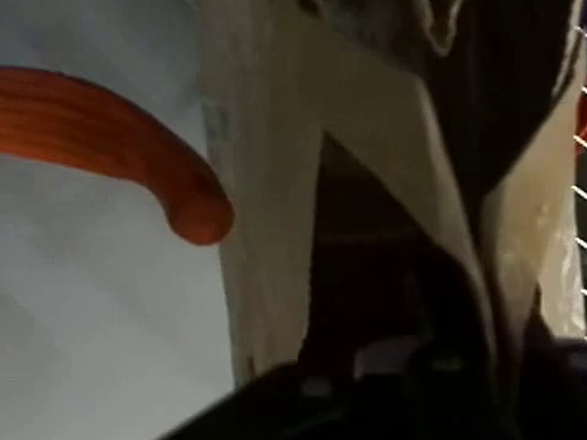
From this vantage point, how far off is pixel (17, 244)? No need to be exact. Write numbers in words.
Seventy-four centimetres.
From this vantage point, how far off is pixel (481, 225)? No need to be exact. Write numbers in words.
Fourteen centimetres.
From this vantage point, how far off is pixel (92, 159)? No need to be exact. Write numbers in words.
Twenty-five centimetres.
From this vantage point, how far off is pixel (62, 323)? No need to be exact. Write numbers in words.
Seventy-two centimetres.
From this vantage point, how far off is pixel (123, 12)? No need to be exact. Write numbers in words.
One hundred thirty-one centimetres.
